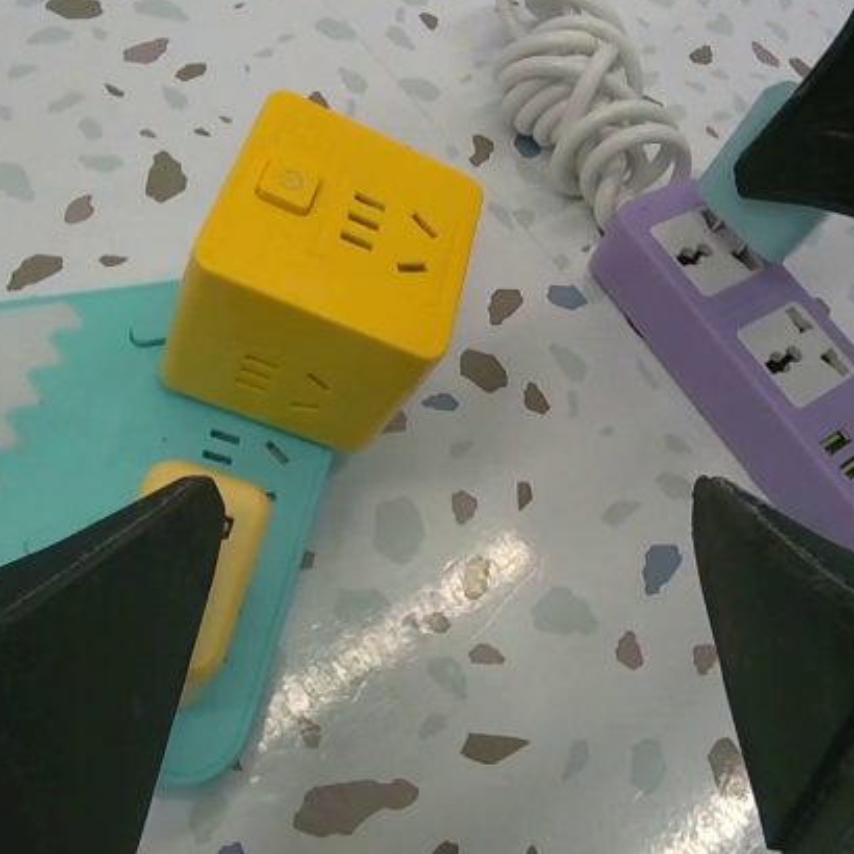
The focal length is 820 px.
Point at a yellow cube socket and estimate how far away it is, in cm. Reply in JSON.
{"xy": [325, 275], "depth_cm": 17.8}
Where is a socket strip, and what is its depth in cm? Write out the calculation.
Position in the image: (830, 442)
Opposite edges: (721, 435), (838, 332)
Size in the image = sqrt((838 - 721)^2 + (435 - 332)^2) = 156 px
True size: about 5.4 cm
Depth = focal length * true size / size in the image = 820 * 5.4 / 156 = 28.4 cm
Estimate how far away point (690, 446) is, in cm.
28.8
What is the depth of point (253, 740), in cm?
20.8
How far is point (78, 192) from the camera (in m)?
0.286
